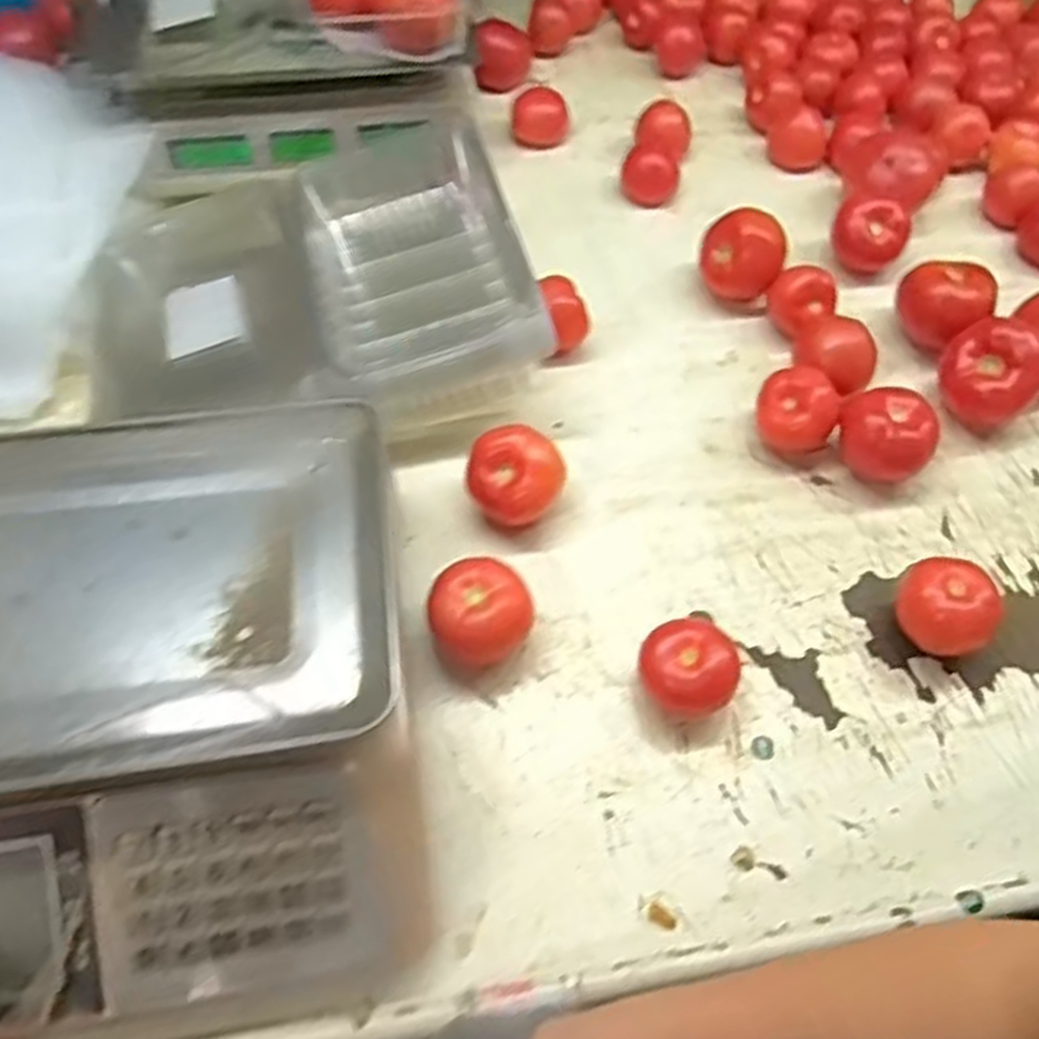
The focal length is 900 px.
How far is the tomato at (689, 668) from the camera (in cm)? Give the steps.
Edge pixels: (637, 668), (742, 668)
True size: about 7.2 cm
Apparent size = 742 - 637 = 105 px
Depth = focal length * true size / apparent size = 900 * 7.2 / 105 = 61.7 cm
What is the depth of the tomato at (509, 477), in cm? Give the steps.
Edge pixels: (515, 422), (515, 532)
True size: about 8.4 cm
Apparent size = 532 - 422 = 110 px
Depth = focal length * true size / apparent size = 900 * 8.4 / 110 = 68.7 cm
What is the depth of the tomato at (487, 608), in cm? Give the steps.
Edge pixels: (480, 556), (480, 673)
True size: about 8.2 cm
Apparent size = 673 - 556 = 117 px
Depth = focal length * true size / apparent size = 900 * 8.2 / 117 = 63.1 cm
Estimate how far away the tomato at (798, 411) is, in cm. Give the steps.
Edge pixels: (798, 364), (798, 458)
True size: about 7.8 cm
Apparent size = 458 - 364 = 94 px
Depth = focal length * true size / apparent size = 900 * 7.8 / 94 = 74.7 cm
